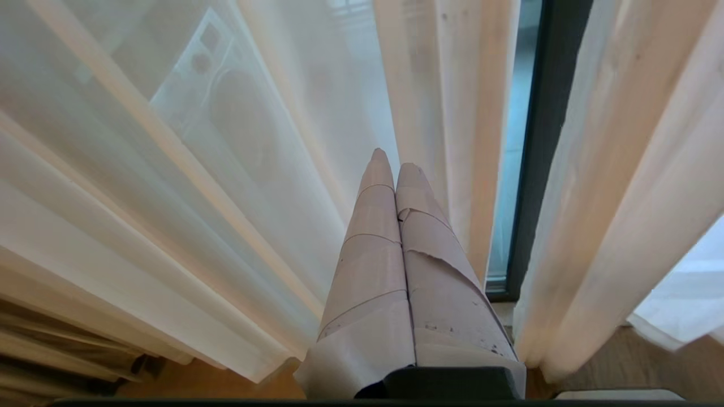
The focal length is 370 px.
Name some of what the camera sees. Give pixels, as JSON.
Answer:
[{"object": "curtains", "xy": [227, 186]}, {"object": "balcony door", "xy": [546, 141]}]

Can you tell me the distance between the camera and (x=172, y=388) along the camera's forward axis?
4.925 feet

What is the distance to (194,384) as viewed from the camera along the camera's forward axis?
4.885ft

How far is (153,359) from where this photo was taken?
5.262 ft
